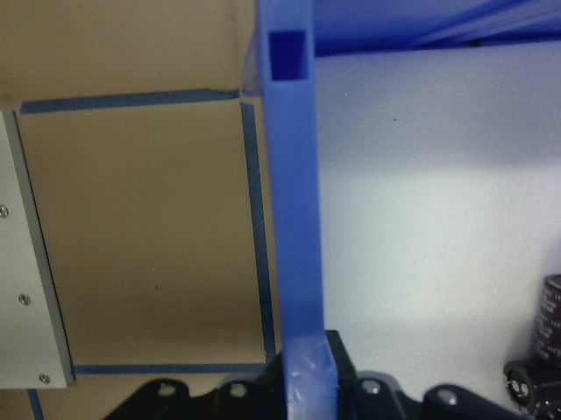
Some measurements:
Q: Taking depth into account, what's the distance between the spot at pixel column 512, row 37 and the spot at pixel column 474, row 85 (inches)?
A: Approx. 1.5 inches
Q: depth from camera for the spot at pixel column 512, row 37
Report lengths in inches.
A: Approx. 11.0 inches
Q: Which object has the greater depth, the spot at pixel column 474, row 85 or the spot at pixel column 234, row 366?
A: The spot at pixel column 234, row 366
